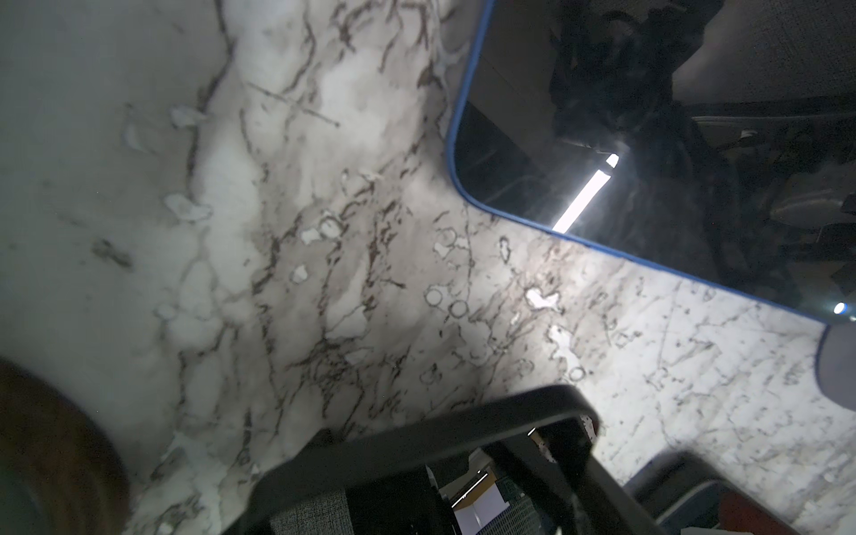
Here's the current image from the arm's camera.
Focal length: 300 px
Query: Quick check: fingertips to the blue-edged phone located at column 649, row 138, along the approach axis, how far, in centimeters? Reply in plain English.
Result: To be level with the blue-edged phone located at column 649, row 138, the gripper must still advance 0.9 cm.
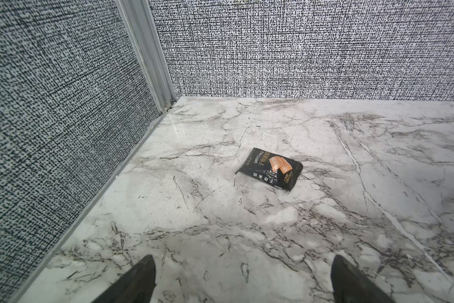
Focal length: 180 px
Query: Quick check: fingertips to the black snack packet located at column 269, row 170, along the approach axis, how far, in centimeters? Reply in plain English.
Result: To be level with the black snack packet located at column 269, row 170, the gripper must still advance 13.6 cm.
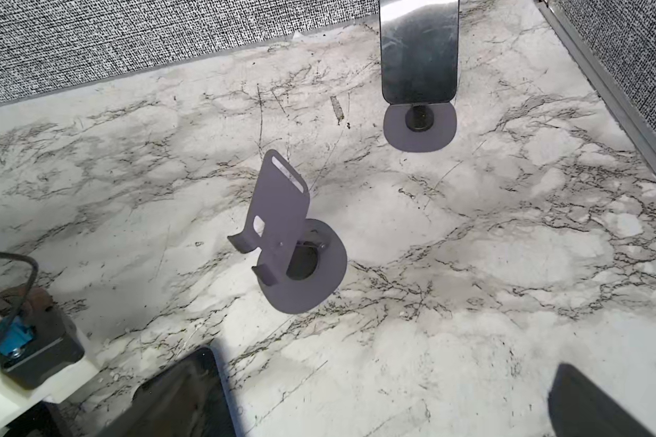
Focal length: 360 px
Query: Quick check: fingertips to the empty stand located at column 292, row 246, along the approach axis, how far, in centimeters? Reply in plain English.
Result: To be level with the empty stand located at column 292, row 246, the gripper must still advance 15.7 cm.
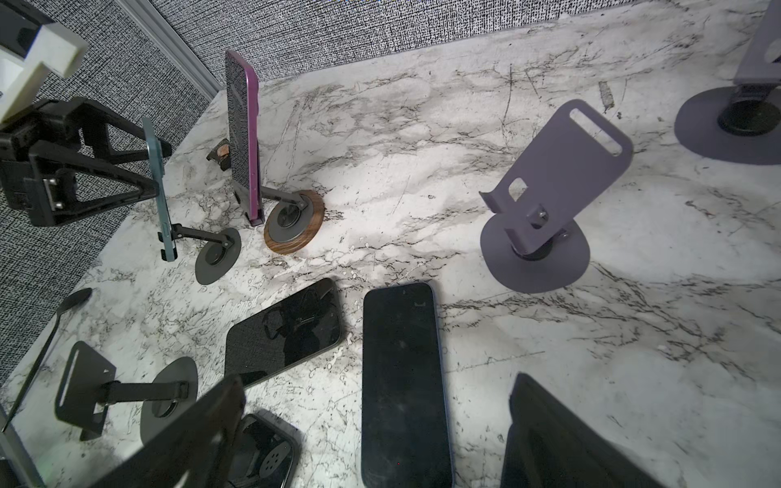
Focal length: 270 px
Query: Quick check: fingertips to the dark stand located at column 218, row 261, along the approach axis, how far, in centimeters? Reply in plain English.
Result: To be level with the dark stand located at column 218, row 261, the gripper must still advance 28.8 cm.
